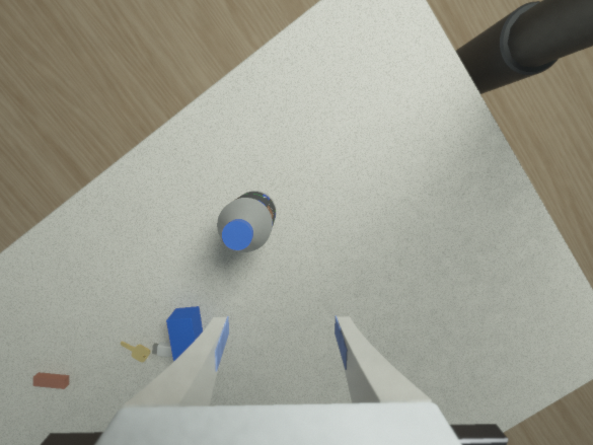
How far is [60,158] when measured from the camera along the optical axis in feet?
3.664

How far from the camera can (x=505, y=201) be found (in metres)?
0.477

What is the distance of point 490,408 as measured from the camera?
0.544 meters

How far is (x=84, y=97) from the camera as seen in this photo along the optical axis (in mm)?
1080

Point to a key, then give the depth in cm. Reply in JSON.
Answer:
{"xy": [137, 351], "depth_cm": 51.4}

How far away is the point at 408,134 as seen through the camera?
45.8 centimetres

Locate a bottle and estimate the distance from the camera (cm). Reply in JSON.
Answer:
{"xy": [246, 215], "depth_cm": 34.2}

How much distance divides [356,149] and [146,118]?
2.969 feet

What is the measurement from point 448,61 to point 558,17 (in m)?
0.124

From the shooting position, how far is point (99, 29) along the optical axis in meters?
1.041

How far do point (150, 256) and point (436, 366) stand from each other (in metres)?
0.492

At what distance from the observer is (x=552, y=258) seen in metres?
0.495

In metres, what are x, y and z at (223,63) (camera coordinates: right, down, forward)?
(-0.242, -0.528, 1.063)

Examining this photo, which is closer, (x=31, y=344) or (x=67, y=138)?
(x=31, y=344)

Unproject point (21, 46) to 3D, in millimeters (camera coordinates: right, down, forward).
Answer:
(-893, -573, 1049)

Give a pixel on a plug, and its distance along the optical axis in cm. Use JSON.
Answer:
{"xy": [162, 349], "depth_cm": 50.2}

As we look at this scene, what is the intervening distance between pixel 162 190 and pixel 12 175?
1.037m

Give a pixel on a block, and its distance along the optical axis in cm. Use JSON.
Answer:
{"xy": [183, 328], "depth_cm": 46.8}

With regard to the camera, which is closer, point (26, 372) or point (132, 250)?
point (132, 250)

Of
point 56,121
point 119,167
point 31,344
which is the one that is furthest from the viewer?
point 56,121

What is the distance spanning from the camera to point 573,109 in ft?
3.607
